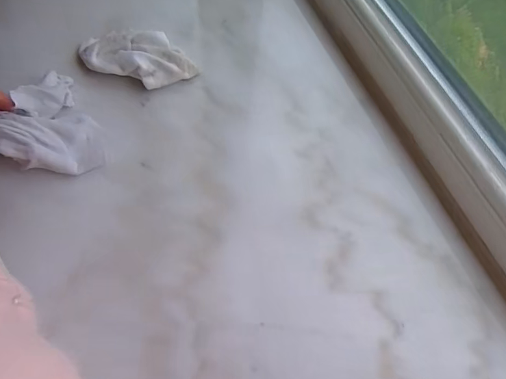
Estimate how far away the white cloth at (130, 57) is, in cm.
59.2
